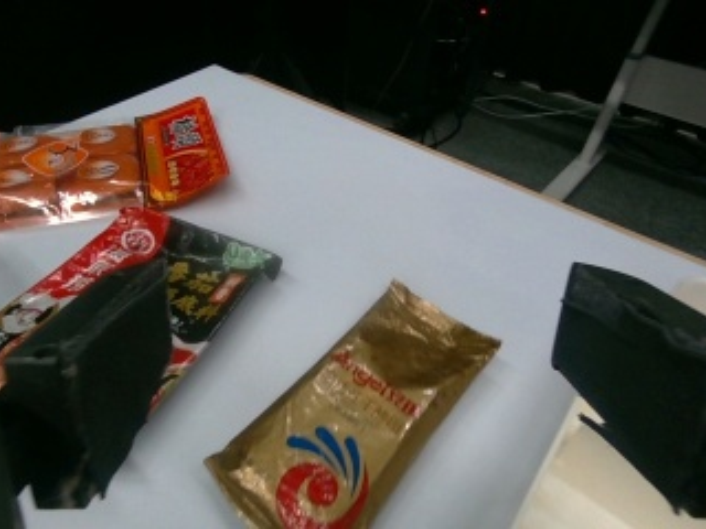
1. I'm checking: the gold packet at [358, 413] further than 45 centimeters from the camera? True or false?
false
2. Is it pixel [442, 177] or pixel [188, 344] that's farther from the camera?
pixel [442, 177]
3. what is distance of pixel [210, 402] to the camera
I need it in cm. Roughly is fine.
31 centimeters
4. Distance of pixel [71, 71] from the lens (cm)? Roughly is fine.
107 centimeters
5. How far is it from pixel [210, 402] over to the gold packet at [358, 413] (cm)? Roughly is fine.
10 centimeters
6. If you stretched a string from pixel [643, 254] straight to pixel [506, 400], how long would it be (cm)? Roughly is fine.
22 centimeters
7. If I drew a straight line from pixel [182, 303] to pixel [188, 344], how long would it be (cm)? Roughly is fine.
4 centimeters
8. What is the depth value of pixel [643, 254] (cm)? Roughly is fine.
46 centimeters
